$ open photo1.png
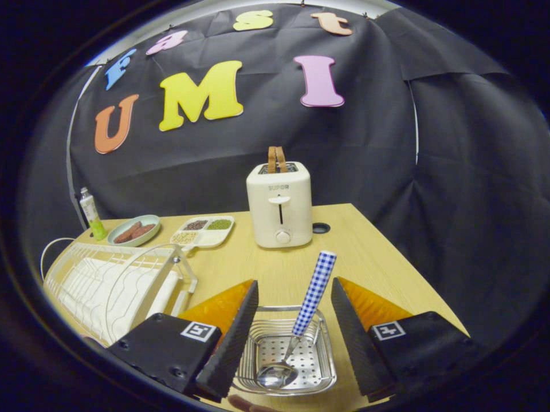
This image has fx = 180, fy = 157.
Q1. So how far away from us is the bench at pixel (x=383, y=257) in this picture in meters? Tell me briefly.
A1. 0.301 meters or so.

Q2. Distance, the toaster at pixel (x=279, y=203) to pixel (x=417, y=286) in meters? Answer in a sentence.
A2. I get 0.296 meters.

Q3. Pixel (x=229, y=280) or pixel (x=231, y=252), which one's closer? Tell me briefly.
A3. Closer: pixel (x=229, y=280)

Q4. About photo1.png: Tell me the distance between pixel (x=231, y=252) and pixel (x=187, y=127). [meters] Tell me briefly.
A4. Just about 0.538 meters.

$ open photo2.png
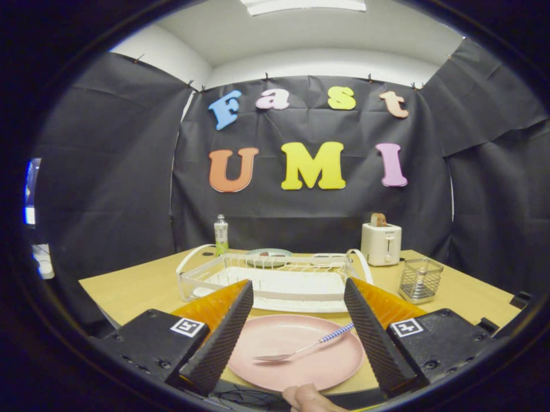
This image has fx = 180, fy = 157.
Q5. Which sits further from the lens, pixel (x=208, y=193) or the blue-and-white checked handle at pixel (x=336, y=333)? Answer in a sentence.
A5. It would be pixel (x=208, y=193).

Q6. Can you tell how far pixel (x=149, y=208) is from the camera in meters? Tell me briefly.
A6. Roughly 0.862 meters from the viewpoint.

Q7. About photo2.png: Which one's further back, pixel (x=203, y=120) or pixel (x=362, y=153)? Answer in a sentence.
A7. I think pixel (x=203, y=120).

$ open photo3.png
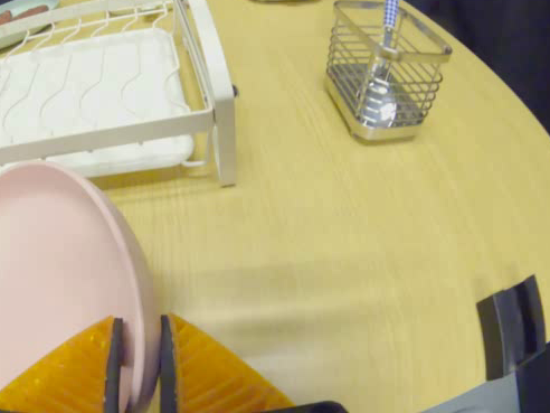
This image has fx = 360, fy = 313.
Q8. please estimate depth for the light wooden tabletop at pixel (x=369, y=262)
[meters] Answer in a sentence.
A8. The camera is 0.242 meters from the light wooden tabletop at pixel (x=369, y=262).

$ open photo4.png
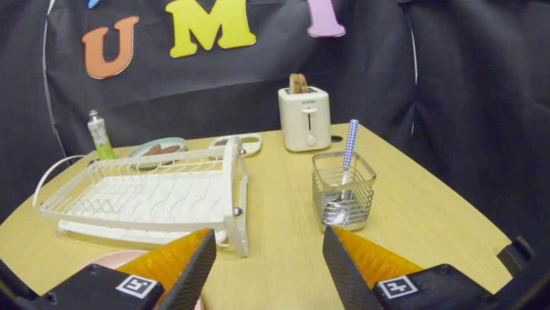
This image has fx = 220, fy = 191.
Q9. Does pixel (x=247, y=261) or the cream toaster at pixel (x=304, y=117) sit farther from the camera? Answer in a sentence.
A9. I'd go with the cream toaster at pixel (x=304, y=117).

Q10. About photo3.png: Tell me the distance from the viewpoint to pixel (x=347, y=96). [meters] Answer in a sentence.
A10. It's 0.308 meters away.

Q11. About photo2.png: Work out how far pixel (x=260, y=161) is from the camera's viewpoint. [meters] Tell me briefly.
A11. 1.017 meters or so.

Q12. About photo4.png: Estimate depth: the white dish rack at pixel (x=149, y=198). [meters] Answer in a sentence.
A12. It's 0.390 meters away.

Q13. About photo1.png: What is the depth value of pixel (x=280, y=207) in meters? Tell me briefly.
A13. Around 0.328 meters.

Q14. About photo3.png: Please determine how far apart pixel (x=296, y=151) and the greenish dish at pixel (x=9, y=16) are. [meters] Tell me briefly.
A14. Close to 0.604 meters.

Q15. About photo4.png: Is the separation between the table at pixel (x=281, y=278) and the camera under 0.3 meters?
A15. yes

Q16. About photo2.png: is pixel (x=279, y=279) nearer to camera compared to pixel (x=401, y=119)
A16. yes

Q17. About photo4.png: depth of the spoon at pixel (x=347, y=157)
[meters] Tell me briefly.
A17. Looks like 0.319 meters.

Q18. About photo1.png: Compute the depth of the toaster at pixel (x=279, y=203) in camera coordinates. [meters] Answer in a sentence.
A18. The toaster at pixel (x=279, y=203) sits about 0.319 meters away.

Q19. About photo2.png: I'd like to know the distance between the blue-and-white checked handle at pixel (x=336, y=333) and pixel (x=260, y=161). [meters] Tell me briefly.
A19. ~0.978 meters

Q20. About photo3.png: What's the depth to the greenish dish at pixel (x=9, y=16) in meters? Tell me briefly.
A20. 0.432 meters, roughly.

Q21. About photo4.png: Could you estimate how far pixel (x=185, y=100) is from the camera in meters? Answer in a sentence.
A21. The depth is 0.808 meters.

